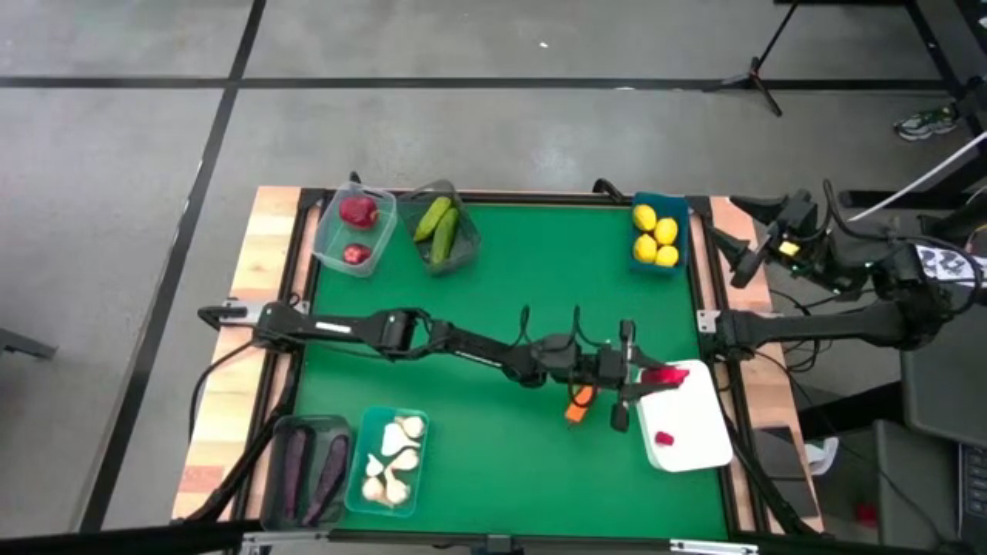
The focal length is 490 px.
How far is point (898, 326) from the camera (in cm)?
82.4
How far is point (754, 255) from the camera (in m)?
0.691
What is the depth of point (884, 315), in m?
0.840
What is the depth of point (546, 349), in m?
0.795
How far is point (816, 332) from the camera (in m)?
0.875
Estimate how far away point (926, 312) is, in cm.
74.9
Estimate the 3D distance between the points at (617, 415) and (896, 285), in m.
0.414
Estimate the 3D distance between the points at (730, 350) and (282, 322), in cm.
83.7
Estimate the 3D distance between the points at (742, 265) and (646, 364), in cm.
22.2
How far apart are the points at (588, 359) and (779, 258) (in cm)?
32.8
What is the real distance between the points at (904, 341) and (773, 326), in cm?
19.1
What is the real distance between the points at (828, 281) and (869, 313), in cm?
26.8
